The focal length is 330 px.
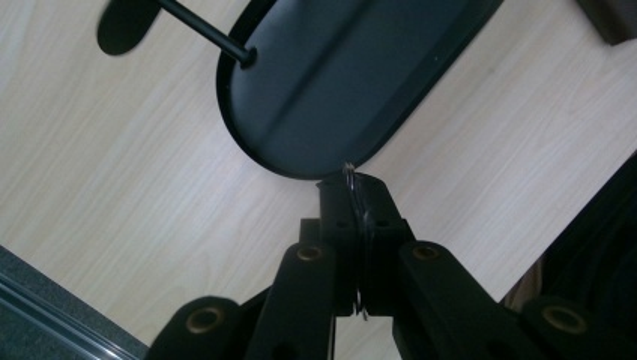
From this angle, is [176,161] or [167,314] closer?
[176,161]

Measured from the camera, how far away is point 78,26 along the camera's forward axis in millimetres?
278

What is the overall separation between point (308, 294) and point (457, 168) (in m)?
0.270

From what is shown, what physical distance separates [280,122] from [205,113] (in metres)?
0.067

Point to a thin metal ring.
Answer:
(349,171)

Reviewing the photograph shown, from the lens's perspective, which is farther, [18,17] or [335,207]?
[18,17]

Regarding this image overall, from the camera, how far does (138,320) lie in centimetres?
31.6

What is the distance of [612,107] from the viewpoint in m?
0.289

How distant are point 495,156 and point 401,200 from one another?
0.304ft

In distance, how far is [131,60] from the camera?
0.282 metres

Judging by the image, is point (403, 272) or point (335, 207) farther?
point (335, 207)

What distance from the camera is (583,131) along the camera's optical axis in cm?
29.1

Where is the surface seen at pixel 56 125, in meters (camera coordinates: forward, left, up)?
(0.289, 0.235, 0.049)

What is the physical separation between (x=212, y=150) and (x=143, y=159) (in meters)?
0.064

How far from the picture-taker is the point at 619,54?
0.284 metres

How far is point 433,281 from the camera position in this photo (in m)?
0.064

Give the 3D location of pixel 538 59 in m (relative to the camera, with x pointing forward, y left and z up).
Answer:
(0.284, -0.193, 0.106)

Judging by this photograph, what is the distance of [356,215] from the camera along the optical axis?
90mm
